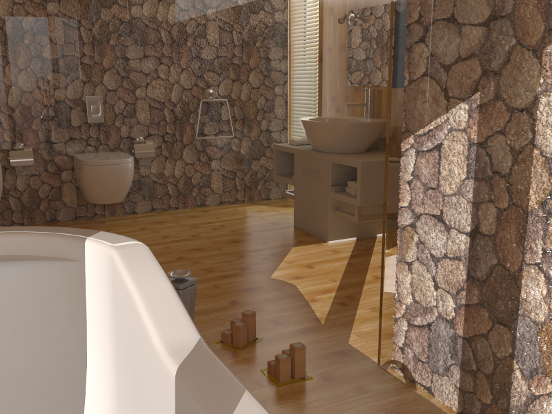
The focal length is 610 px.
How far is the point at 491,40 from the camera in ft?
5.40

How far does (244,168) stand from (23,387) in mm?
3809

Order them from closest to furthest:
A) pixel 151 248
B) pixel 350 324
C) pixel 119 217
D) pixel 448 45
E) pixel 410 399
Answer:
1. pixel 448 45
2. pixel 410 399
3. pixel 350 324
4. pixel 151 248
5. pixel 119 217

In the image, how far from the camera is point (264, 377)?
7.13 ft

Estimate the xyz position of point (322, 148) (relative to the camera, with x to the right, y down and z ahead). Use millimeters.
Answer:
(306, -385, 3997)

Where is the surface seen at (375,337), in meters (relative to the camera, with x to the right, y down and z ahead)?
(0.41, 0.54, 2.51)

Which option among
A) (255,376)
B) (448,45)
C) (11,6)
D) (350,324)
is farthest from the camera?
(11,6)

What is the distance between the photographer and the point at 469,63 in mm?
1722

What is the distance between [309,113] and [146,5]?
59.9 inches

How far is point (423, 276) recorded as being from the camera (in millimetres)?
1982

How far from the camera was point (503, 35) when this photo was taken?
161 centimetres

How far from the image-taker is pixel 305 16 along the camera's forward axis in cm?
490

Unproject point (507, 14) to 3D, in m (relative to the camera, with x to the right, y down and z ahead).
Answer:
(0.60, -0.49, 1.59)

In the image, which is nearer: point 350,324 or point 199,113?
point 350,324

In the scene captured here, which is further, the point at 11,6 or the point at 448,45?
the point at 11,6

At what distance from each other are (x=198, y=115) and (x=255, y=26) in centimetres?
90

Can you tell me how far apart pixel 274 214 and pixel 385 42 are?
155 cm

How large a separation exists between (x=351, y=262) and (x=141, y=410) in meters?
2.48

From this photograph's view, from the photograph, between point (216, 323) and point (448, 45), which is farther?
point (216, 323)

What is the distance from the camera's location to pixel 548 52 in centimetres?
149

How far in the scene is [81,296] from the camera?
141 centimetres

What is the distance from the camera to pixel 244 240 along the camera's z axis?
402cm

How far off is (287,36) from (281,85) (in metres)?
0.41
